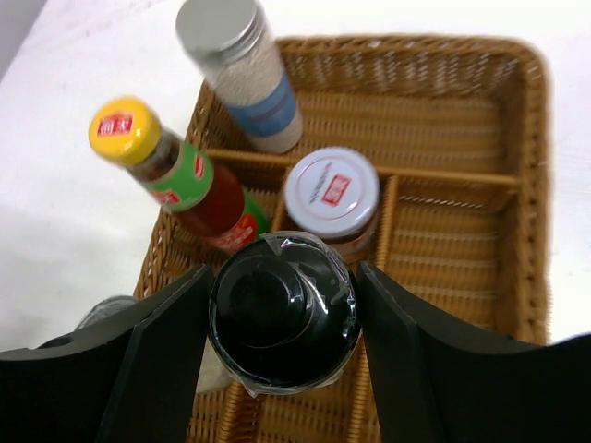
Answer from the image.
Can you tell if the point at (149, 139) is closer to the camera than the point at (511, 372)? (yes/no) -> no
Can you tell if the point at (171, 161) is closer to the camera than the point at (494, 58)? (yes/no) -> yes
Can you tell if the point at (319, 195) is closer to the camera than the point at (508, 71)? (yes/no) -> yes
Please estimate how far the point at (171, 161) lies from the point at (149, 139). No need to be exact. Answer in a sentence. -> They're about 2 cm apart.
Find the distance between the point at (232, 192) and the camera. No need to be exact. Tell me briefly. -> 25 cm or so.
